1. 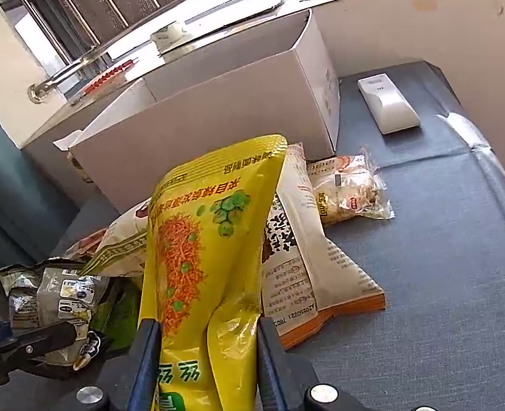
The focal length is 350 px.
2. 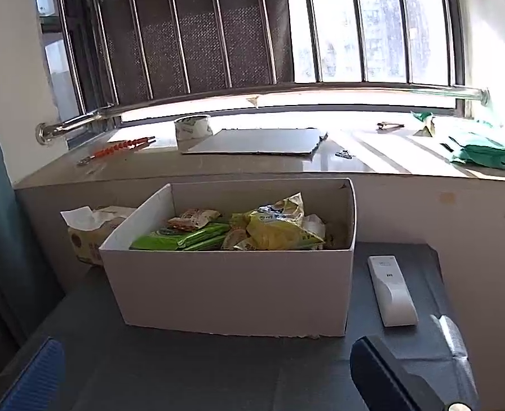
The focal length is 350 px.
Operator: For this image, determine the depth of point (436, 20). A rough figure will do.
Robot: roughly 82 centimetres
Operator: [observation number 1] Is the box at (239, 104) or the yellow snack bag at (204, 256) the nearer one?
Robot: the yellow snack bag
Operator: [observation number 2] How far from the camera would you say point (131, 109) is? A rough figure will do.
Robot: roughly 103 centimetres
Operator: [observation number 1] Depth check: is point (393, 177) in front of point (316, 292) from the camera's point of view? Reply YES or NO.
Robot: NO
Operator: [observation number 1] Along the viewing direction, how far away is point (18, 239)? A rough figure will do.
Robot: roughly 72 centimetres
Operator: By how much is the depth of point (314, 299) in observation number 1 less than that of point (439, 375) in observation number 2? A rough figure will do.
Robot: 10 centimetres
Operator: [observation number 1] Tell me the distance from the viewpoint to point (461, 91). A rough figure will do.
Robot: roughly 48 centimetres
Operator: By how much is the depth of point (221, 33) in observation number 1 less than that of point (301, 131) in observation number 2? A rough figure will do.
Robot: 24 centimetres
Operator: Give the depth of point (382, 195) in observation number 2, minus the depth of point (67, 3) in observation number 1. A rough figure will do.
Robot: -34 centimetres
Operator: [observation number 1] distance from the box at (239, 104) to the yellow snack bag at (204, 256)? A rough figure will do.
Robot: roughly 25 centimetres
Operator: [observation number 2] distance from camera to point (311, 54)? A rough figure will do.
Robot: roughly 89 centimetres
